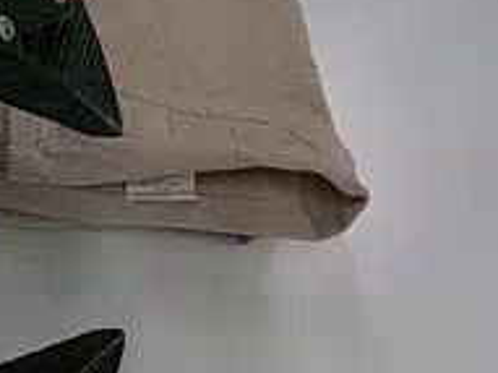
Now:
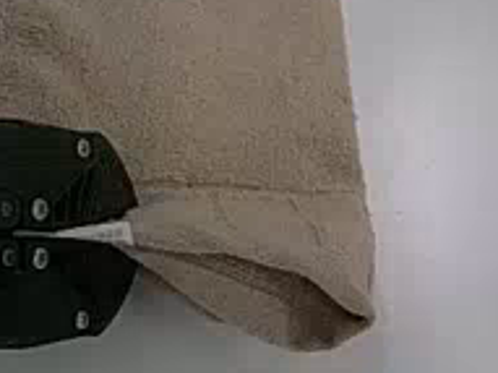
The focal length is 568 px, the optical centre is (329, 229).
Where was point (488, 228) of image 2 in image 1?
[409, 187]
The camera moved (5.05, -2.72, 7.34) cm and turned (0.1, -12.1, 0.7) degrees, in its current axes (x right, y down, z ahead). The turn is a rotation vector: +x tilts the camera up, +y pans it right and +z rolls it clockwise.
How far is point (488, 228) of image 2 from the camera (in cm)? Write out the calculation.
Same point in image 1: (409, 187)
Lens distortion: small
Without the rotation = (409, 187) rotated by (-0.1, 12.1, -0.7) degrees = (536, 184)
Shift in x = 536 − 488 = 48 px
Pixels from centre = 536 − 329 = 207 px
Depth = (focal length × move right − pixels from centre × move ahead) / shift = (568 × 5.05 − 207 × 7.34) / 48 = (2868.4 − 1519.38) / 48 = 1349.02 / 48 = 28.1 cm
